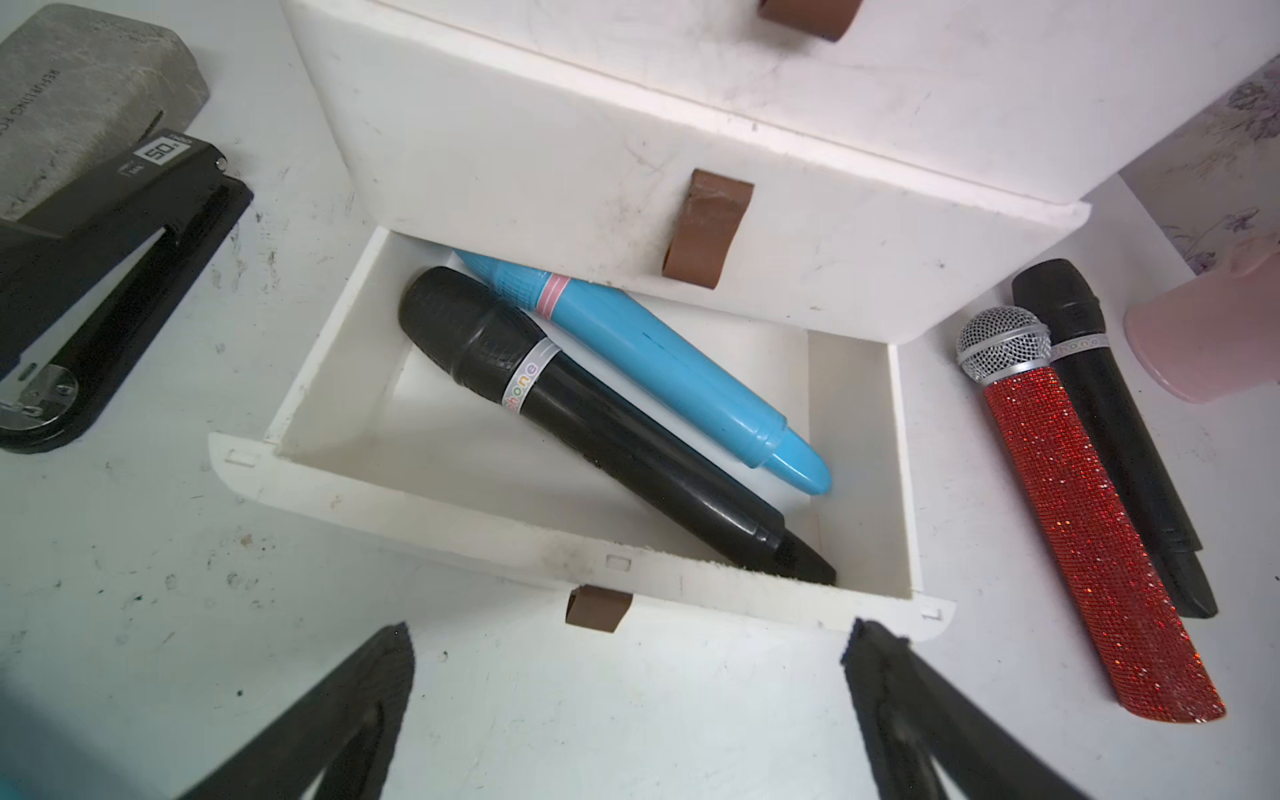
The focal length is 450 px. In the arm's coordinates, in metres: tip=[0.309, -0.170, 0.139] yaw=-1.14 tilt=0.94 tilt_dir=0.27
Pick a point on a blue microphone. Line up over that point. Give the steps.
Blue microphone: at (644, 346)
Where the gripper would land: (574, 638)
Gap right in the picture ≈ 0.023 m
Gap up in the picture ≈ 0.122 m
Picture right, in the arm's axes = (cos(yaw), sin(yaw)) = (cos(-1.14), sin(-1.14)) = (0.418, -0.909)
Picture up, in the arm's axes = (-sin(yaw), cos(yaw)) = (0.909, 0.418)
Move = gap right × picture right + gap up × picture up = 0.023 × (0.418, -0.909) + 0.122 × (0.909, 0.418) = (0.121, 0.030) m
Goal = tip + move = (0.309, -0.170) + (0.121, 0.030) = (0.430, -0.140) m
Distance to move = √(0.121² + 0.030²) = 0.125 m
Lined up to begin with (within 0.02 m)? 0.125 ≥ 0.02, so no
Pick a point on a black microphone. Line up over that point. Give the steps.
Black microphone: at (589, 423)
Where the gripper would land: (574, 638)
Gap right in the picture ≈ -0.001 m
Gap up in the picture ≈ 0.083 m
Picture right, in the arm's axes = (cos(yaw), sin(yaw)) = (cos(-1.14), sin(-1.14)) = (0.418, -0.909)
Picture up, in the arm's axes = (-sin(yaw), cos(yaw)) = (0.909, 0.418)
Move = gap right × picture right + gap up × picture up = -0.001 × (0.418, -0.909) + 0.083 × (0.909, 0.418) = (0.075, 0.036) m
Goal = tip + move = (0.309, -0.170) + (0.075, 0.036) = (0.384, -0.134) m
Distance to move = √(0.075² + 0.036²) = 0.083 m
Lined up to begin with (within 0.02 m)? 0.083 ≥ 0.02, so no
